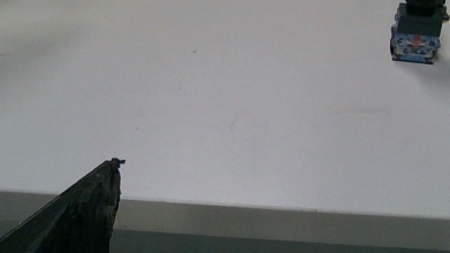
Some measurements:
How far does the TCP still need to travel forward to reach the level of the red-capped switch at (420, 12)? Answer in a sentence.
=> The along-axis distance from the fingertips to the red-capped switch at (420, 12) works out to 9.8 in.
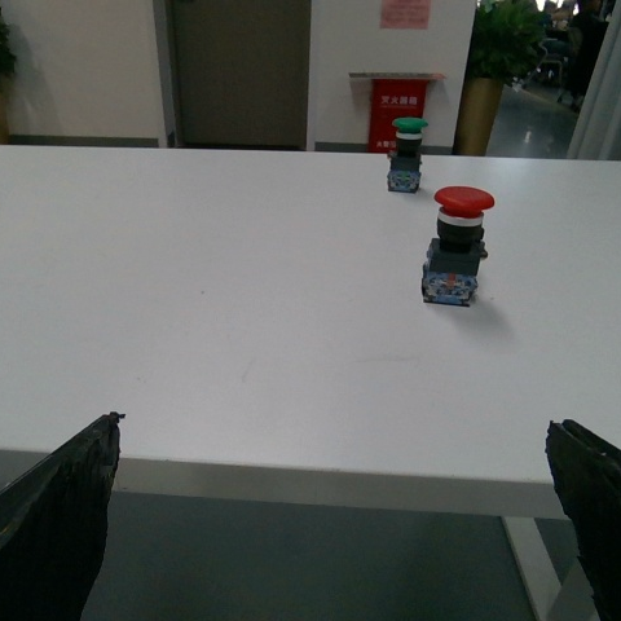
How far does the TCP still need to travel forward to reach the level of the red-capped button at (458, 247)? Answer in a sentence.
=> The along-axis distance from the fingertips to the red-capped button at (458, 247) works out to 9.9 in.
